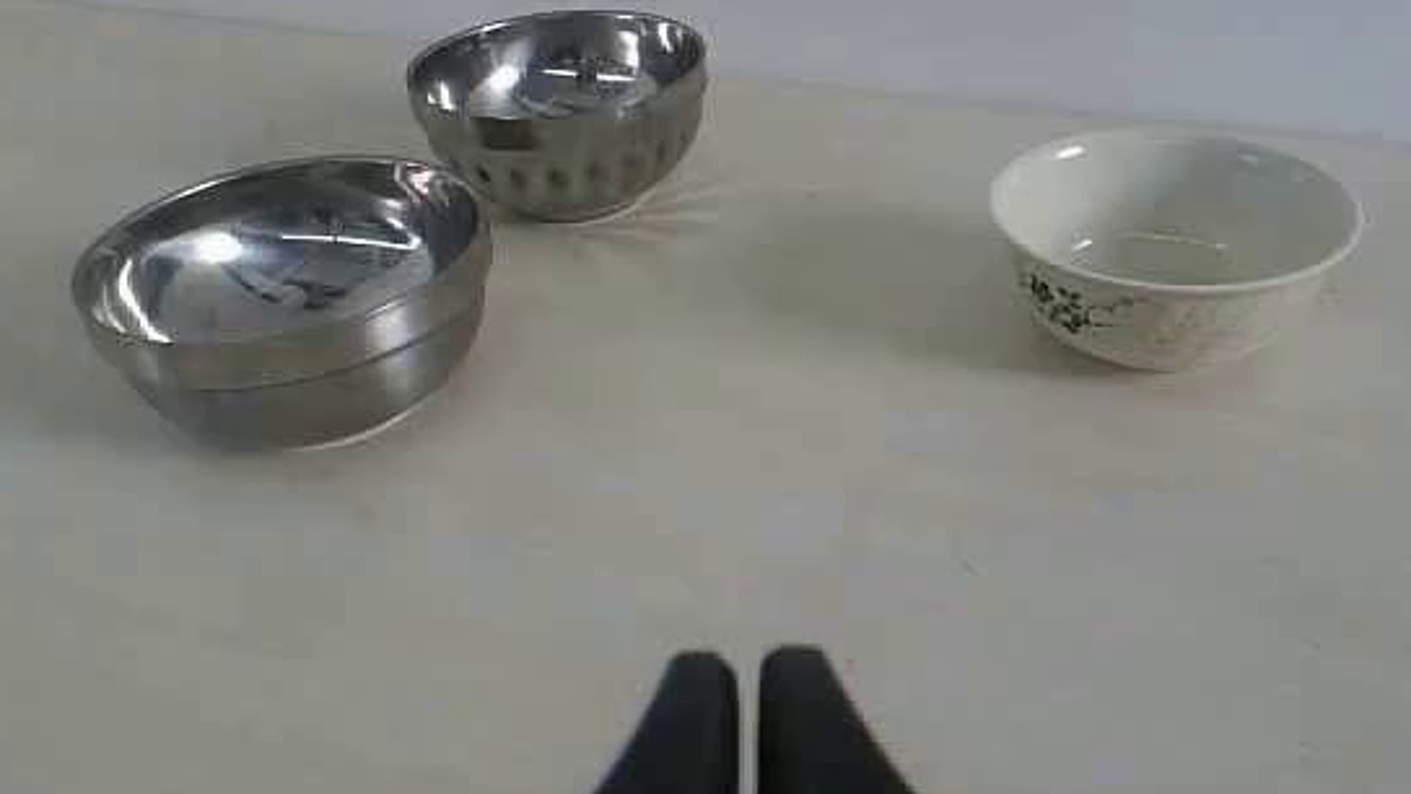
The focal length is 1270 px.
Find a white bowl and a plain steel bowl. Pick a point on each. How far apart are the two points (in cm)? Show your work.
White bowl: pixel (1176, 245), depth ≈ 51.4 cm
Plain steel bowl: pixel (281, 294), depth ≈ 47.9 cm
Offset across the image ≈ 34.6 cm
Depth offset = 51.4 − 47.9 = 3.5 cm
Total distance = √(offset across the image² + depth offset²) = √(34.6² + 3.5²) = 34.8 cm
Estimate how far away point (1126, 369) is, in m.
0.470
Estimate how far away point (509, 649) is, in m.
0.369
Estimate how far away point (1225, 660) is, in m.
0.352
